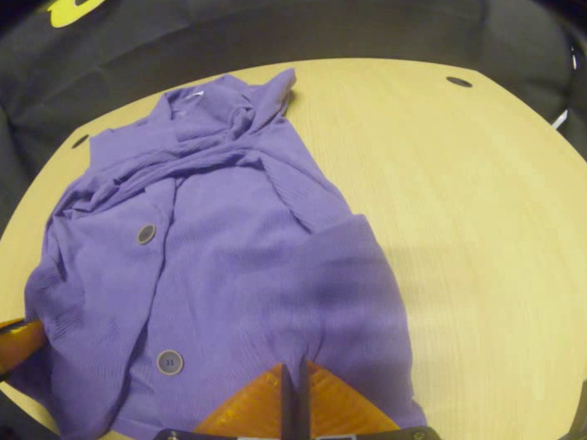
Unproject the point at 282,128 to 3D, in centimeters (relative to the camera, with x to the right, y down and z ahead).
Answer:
(-1.3, -12.1, 29.1)

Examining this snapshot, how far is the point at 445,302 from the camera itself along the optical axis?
155 mm

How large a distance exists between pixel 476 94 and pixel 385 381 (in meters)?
0.54

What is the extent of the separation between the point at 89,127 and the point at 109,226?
581 mm

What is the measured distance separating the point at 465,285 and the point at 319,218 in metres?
0.12

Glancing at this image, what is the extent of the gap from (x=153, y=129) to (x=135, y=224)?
0.20 m

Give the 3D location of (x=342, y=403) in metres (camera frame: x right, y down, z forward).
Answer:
(0.021, 0.086, 0.085)

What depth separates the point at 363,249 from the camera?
171mm

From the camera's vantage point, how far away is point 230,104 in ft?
0.94

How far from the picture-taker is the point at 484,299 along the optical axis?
0.15m

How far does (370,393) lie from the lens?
0.12 m

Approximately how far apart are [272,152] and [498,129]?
1.071ft

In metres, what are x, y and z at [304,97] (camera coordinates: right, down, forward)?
(0.017, -0.215, 0.371)

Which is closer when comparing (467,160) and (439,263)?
(439,263)

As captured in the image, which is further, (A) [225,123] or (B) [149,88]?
(B) [149,88]

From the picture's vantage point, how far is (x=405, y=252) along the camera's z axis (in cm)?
18.5

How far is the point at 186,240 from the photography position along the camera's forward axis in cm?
21.0

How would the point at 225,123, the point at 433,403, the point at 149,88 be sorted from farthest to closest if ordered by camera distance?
the point at 149,88 → the point at 225,123 → the point at 433,403

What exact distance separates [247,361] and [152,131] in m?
0.35

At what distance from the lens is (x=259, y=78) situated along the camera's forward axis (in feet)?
1.53

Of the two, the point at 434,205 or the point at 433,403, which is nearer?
the point at 433,403

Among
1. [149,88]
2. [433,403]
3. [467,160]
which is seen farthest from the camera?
[149,88]

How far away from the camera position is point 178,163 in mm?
259
